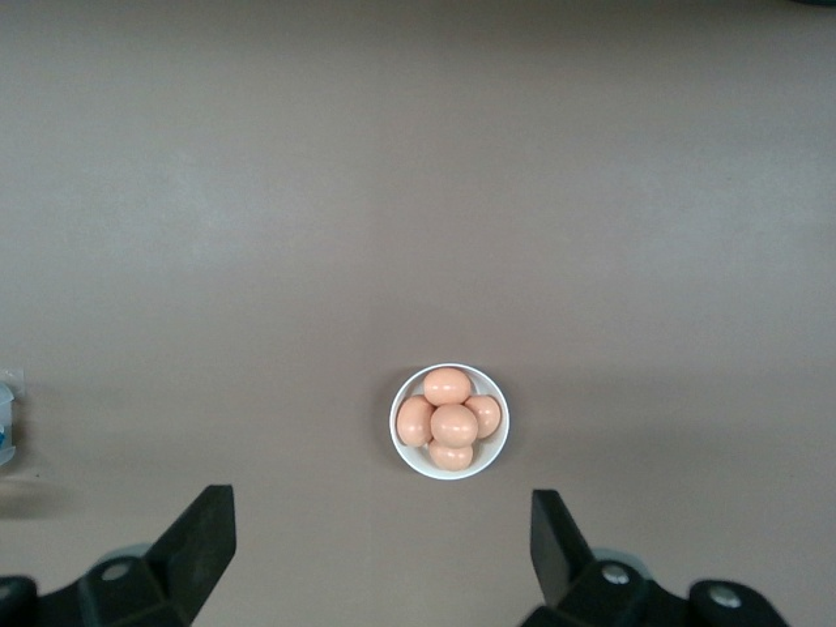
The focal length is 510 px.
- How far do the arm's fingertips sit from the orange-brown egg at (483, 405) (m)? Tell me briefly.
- 0.353 meters in a straight line.
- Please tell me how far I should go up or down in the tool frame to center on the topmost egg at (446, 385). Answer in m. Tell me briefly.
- Go 0.049 meters down.
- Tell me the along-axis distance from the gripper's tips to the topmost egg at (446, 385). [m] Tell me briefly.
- 0.333 meters.
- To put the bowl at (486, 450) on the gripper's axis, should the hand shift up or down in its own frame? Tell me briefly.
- Move the gripper down.
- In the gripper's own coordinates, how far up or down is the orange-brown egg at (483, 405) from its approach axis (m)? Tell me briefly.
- Move 0.070 meters down.
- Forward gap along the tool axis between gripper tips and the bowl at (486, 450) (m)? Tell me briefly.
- 0.345 meters forward.
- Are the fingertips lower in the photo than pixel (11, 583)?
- No.
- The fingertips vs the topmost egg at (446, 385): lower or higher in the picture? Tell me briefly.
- In the picture, the fingertips appear lower than the topmost egg at (446, 385).
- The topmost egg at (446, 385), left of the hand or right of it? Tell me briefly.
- The answer is right.
